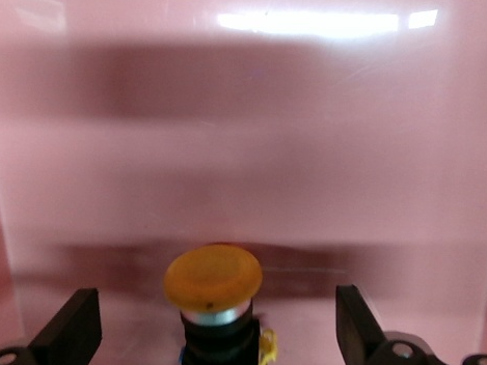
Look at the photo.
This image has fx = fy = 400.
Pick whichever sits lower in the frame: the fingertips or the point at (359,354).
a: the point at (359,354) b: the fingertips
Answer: a
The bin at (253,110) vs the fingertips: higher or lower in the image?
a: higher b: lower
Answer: a
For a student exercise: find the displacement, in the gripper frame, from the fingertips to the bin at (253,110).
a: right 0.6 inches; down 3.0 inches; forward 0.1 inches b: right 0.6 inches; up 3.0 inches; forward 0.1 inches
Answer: b
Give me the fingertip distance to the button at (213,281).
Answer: 0.5 inches
